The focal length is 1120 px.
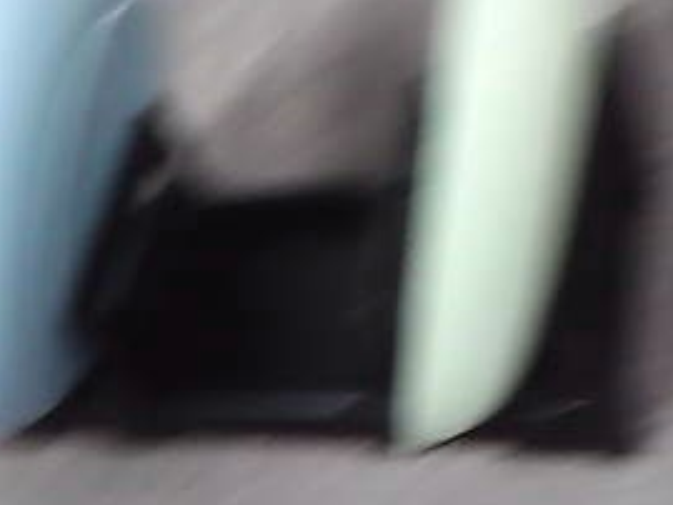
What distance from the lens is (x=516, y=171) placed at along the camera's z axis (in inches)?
9.83

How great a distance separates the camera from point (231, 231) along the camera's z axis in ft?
1.549

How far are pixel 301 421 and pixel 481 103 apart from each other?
7.18 inches

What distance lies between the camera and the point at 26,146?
31.6cm

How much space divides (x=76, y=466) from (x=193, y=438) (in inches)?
2.04

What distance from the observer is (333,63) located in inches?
21.10

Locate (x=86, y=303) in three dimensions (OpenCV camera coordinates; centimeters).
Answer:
(-8.6, 1.8, 38.8)

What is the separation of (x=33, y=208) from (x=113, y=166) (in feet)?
0.284

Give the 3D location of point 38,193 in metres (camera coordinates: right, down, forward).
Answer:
(-0.086, -0.017, 0.327)

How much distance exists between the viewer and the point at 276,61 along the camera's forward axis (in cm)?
55.3

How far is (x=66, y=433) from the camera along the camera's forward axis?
445 millimetres

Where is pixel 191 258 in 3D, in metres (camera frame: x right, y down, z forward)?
(-0.060, 0.003, 0.463)

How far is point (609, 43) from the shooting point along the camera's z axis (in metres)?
0.363

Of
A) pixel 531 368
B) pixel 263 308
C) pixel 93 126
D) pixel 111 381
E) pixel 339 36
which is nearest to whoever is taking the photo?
pixel 531 368

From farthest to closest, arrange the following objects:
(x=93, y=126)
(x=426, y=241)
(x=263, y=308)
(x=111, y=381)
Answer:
(x=263, y=308) > (x=111, y=381) > (x=93, y=126) > (x=426, y=241)

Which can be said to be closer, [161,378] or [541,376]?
[541,376]

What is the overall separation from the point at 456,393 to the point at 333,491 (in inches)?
4.81

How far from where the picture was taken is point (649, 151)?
419 millimetres

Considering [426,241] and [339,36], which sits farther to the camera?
[339,36]

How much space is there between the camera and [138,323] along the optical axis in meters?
0.428

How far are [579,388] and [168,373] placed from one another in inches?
6.49

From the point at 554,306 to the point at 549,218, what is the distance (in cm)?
4.7

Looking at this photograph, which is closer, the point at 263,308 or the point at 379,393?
the point at 379,393
